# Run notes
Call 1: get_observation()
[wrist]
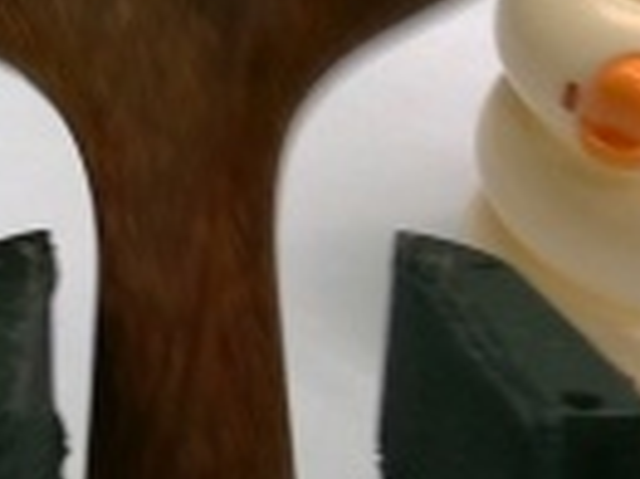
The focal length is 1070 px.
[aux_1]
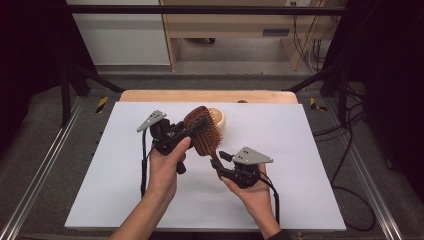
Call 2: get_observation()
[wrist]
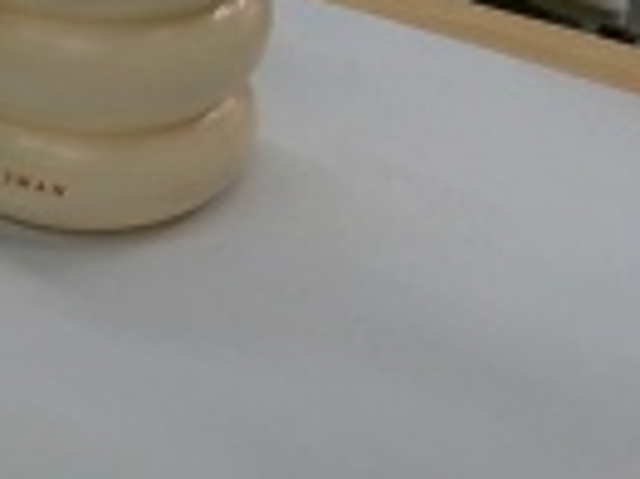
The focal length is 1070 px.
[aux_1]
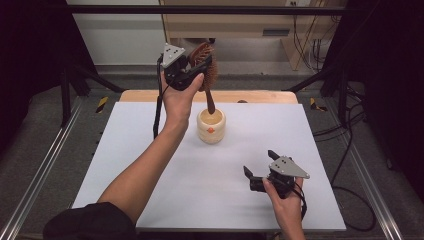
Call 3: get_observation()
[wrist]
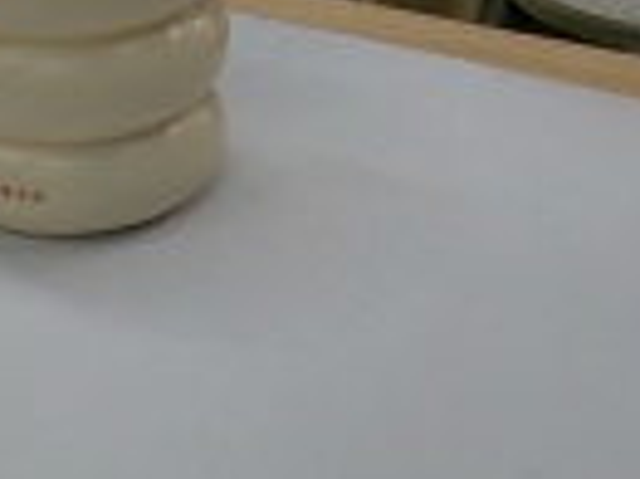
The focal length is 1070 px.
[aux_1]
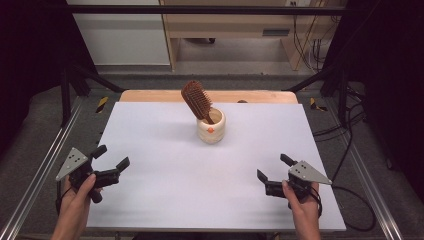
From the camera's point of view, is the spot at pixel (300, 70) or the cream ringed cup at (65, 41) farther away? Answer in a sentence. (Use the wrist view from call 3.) Comparing the spot at pixel (300, 70) and the cream ringed cup at (65, 41), the more distant object is the spot at pixel (300, 70).
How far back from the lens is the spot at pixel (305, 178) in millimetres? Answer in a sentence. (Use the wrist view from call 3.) Seen from the camera, the spot at pixel (305, 178) lies at a depth of 369 millimeters.
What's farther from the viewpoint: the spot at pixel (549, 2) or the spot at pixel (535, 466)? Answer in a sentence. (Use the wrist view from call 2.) Ranking the spot at pixel (549, 2) and the spot at pixel (535, 466) by depth, the farther comes out as the spot at pixel (549, 2).
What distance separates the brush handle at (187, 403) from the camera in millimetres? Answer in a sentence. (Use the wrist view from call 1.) From where the picture was taken, the brush handle at (187, 403) is about 82 millimeters away.
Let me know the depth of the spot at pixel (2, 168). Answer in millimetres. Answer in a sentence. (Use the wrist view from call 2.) The camera is separated from the spot at pixel (2, 168) by 278 millimeters.
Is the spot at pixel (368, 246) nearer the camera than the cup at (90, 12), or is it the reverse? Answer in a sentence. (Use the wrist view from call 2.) Of the spot at pixel (368, 246) and the cup at (90, 12), the one in front from the camera's view is the cup at (90, 12).
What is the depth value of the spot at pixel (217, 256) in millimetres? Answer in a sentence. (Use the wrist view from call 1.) The z-distance from the camera to the spot at pixel (217, 256) is 85 millimeters.
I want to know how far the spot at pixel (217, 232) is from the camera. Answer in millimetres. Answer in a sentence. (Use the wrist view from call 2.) Measured from the camera, the spot at pixel (217, 232) is 309 millimeters away.
